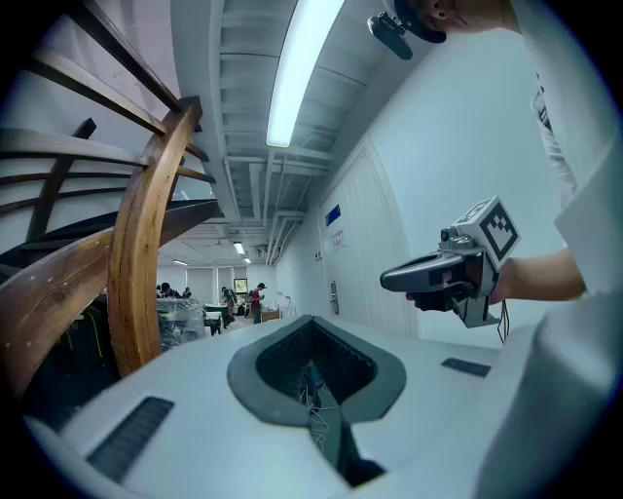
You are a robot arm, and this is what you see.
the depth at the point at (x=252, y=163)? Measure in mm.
1297 mm
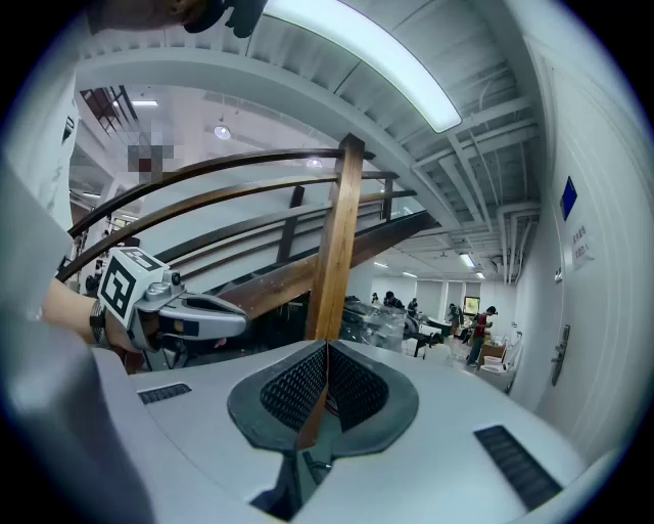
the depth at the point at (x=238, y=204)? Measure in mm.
1842 mm
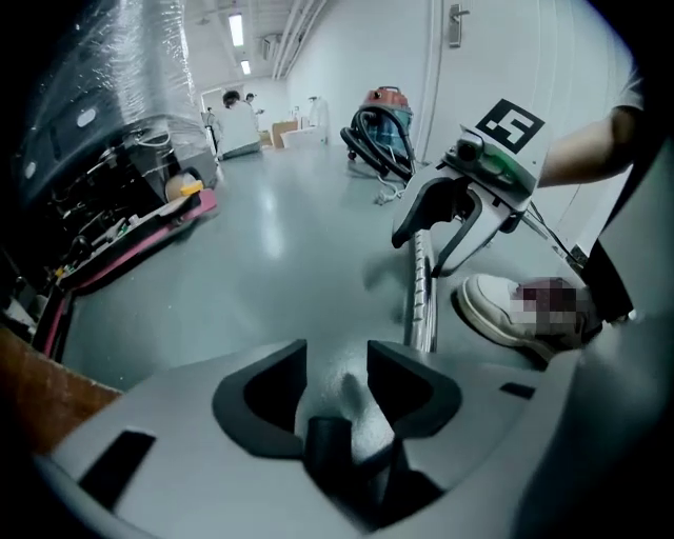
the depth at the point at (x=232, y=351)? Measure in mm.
162 mm
